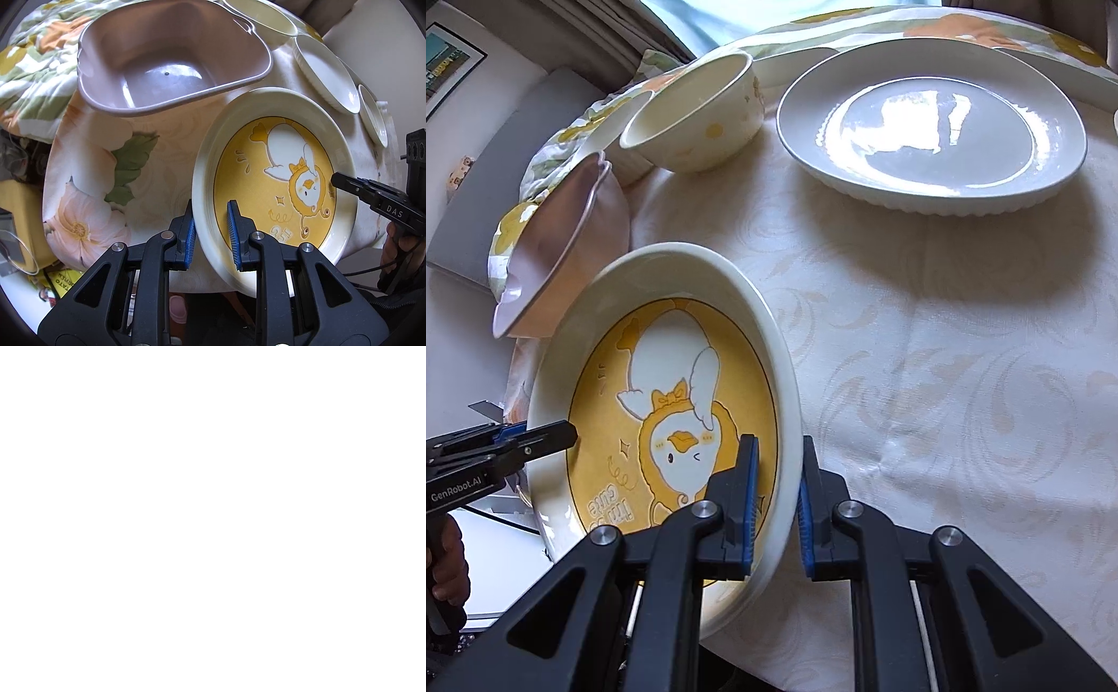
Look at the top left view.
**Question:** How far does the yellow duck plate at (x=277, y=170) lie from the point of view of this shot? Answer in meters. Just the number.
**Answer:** 0.15

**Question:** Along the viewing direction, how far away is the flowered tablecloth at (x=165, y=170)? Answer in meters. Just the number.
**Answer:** 0.13

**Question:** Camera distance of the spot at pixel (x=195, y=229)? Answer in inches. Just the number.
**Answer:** 4

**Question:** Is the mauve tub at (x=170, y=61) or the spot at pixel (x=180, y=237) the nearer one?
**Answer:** spot at pixel (x=180, y=237)

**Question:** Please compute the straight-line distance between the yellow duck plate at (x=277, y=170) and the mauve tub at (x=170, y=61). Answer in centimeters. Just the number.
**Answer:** 16

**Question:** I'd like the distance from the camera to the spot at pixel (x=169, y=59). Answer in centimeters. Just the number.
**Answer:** 15

